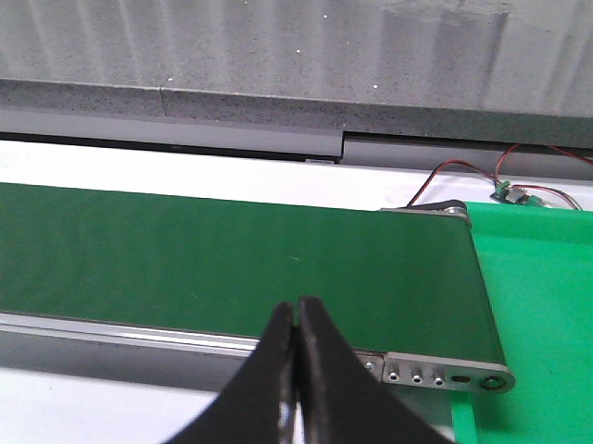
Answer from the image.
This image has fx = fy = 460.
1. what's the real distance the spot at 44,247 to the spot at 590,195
Somewhere around 58.7 centimeters.
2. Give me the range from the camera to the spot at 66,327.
The camera is 32.4 centimeters from the spot at 66,327.
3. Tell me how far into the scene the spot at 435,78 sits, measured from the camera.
About 59.8 centimeters from the camera.
